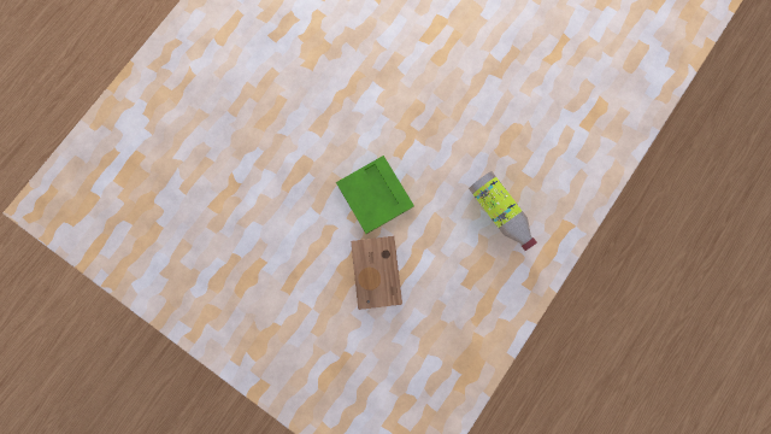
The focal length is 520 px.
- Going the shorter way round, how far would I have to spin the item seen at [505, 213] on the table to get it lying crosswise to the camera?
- 55 degrees
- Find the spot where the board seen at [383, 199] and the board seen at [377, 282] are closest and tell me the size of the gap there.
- 1 centimeter
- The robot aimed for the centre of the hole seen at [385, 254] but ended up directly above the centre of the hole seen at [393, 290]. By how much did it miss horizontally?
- 7 centimeters
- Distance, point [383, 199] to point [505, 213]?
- 25 centimeters
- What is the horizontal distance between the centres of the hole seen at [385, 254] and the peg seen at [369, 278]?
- 6 centimeters
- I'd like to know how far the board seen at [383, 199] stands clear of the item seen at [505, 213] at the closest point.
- 12 centimeters
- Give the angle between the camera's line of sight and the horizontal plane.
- 80 degrees
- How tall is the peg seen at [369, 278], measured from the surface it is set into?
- 2 centimeters
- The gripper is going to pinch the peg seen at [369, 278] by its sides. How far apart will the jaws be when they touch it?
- 4 centimeters
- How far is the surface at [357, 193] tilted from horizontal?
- 0 degrees
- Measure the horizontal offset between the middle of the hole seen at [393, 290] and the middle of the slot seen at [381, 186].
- 22 centimeters
